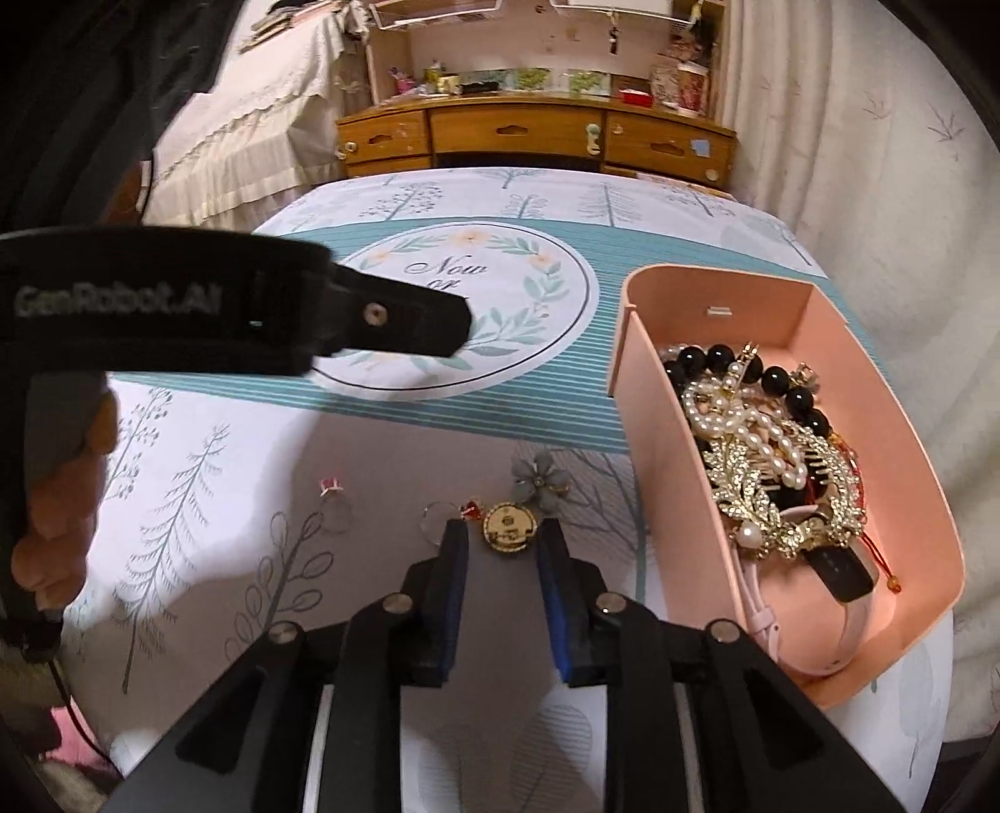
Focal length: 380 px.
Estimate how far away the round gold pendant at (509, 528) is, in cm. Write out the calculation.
True size ~ 1.8 cm
Edge pixels: (509, 502), (509, 553)
Apparent size = 553 - 502 = 51 px
Distance = focal length * true size / apparent size = 380 * 1.8 / 51 = 13.4 cm
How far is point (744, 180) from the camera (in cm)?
65.6
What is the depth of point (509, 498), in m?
0.138
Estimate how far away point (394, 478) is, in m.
0.146
